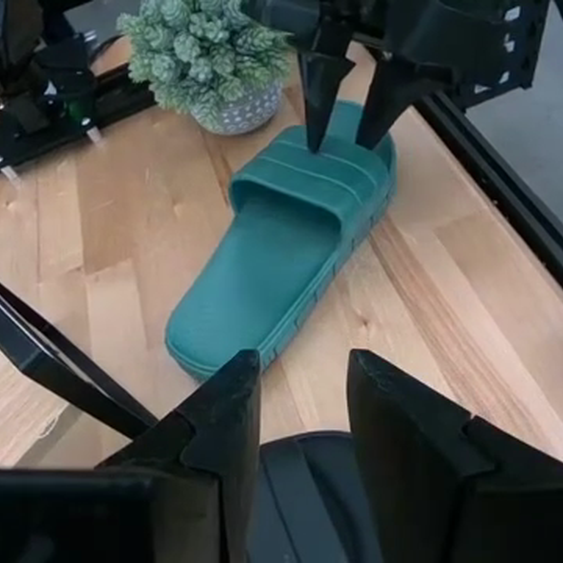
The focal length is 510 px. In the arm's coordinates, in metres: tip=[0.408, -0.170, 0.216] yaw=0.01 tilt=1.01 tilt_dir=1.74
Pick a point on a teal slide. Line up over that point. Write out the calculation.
Teal slide: pixel (282, 249)
Going straight down, the gripper lands at: (369, 554)
Offset right in the image: about -0.035 m
Offset up in the image: about 0.207 m
Image right, in the arm's axes = (cos(yaw), sin(yaw)) = (cos(0.01), sin(0.01)) = (1.000, 0.010)
Image up, in the arm's axes = (-sin(yaw), cos(yaw)) = (-0.010, 1.000)
Move = offset right * image right + offset up * image up = -0.035 * (1.000, 0.010) + 0.207 * (-0.010, 1.000) = (-0.037, 0.207) m
Goal = tip + move = (0.408, -0.170) + (-0.037, 0.207) = (0.371, 0.037) m
Length of the move = sqrt((-0.037)^2 + 0.207^2) = 0.210 m
Lined up before the move (within 0.02 m)? 0.210 >= 0.02, so no
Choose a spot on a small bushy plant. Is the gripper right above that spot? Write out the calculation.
Small bushy plant: pixel (205, 57)
Going straight down, the gripper lands at: (369, 554)
Offset right in the image: about -0.075 m
Offset up in the image: about 0.354 m
Image right, in the arm's axes = (cos(yaw), sin(yaw)) = (cos(0.01), sin(0.01)) = (1.000, 0.010)
Image up, in the arm's axes = (-sin(yaw), cos(yaw)) = (-0.010, 1.000)
Move = offset right * image right + offset up * image up = -0.075 * (1.000, 0.010) + 0.354 * (-0.010, 1.000) = (-0.079, 0.353) m
Goal = tip + move = (0.408, -0.170) + (-0.079, 0.353) = (0.329, 0.183) m
Length of the move = sqrt((-0.079)^2 + 0.353^2) = 0.362 m
Lined up (within 0.02 m)? 0.362 >= 0.02, so no
